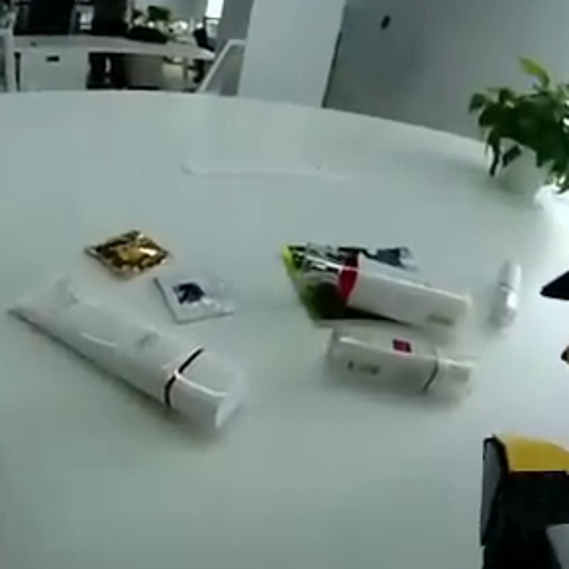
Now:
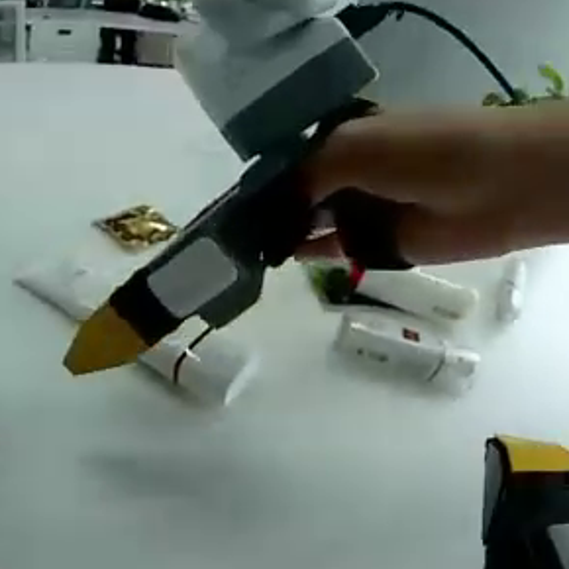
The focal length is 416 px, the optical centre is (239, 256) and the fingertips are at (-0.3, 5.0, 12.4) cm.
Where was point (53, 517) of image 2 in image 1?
[54, 537]
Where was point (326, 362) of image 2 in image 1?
[318, 377]
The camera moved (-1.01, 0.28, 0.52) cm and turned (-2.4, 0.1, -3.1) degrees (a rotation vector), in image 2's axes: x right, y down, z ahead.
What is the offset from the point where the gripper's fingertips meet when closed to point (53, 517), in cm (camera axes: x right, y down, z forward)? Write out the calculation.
Match in image 1: (54, 537)
Lens distortion: too large to triangulate
Depth by eye ≈ 16.1 cm
Right of the camera ≈ -9.2 cm
Down from the camera ≈ 12.9 cm
Offset = (right, down, depth) - fingertips = (-9.2, 12.9, 16.1) - (-0.3, 5.0, 12.4) = (-8.9, 7.9, 3.7) cm
Would the fingertips close on that exact spot? no
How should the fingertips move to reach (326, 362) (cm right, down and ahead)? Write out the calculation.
Match in image 1: (318, 377)
Lens distortion: small
With the camera's turn undone = (318, 377) rotated by (2.4, -0.1, 3.1) degrees = (310, 362)
Parallax in x = 310 - 326 = -16 px
Pixels from centre = 310 - 239 = 71 px
Depth = (focal length * move right - pixels from centre * move ahead) / parallax = (416 * (-1.01) - 71 * 0.52) / (-16) = (-420.16 - 36.92) / (-16) = -457.08 / (-16) = 28.6 cm
Right of the camera ≈ 6.2 cm
Down from the camera ≈ 7.5 cm
Offset = (right, down, depth) - fingertips = (6.2, 7.5, 28.6) - (-0.3, 5.0, 12.4) = (6.5, 2.5, 16.2) cm
Would the fingertips close on that exact spot? no
